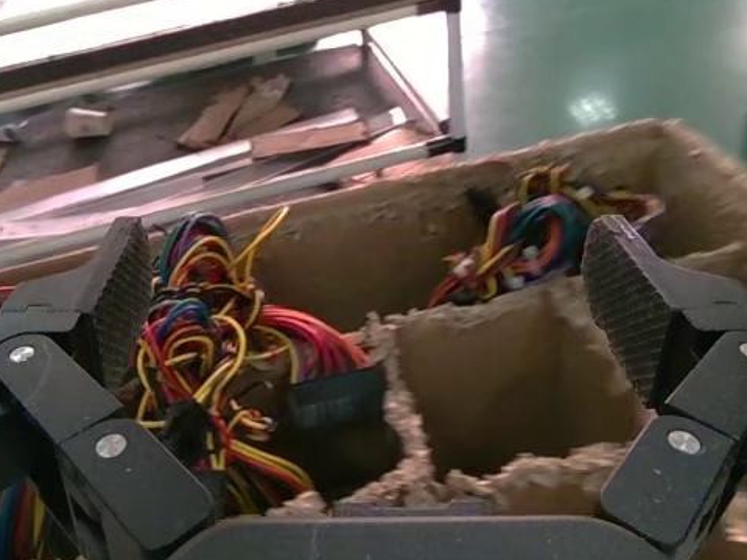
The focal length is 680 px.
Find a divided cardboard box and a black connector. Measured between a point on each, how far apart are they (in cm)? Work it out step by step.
Divided cardboard box: pixel (514, 411), depth ~ 35.3 cm
Black connector: pixel (340, 399), depth ~ 29.6 cm
Gap across the image ~ 9.6 cm
Depth gap = 35.3 - 29.6 = 5.7 cm
Straight-line distance = sqrt(gap across the image**2 + depth gap**2) = sqrt(9.6**2 + 5.7**2) = 11.2 cm
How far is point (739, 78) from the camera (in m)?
2.159
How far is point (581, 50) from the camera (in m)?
2.471
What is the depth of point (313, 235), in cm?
37.7
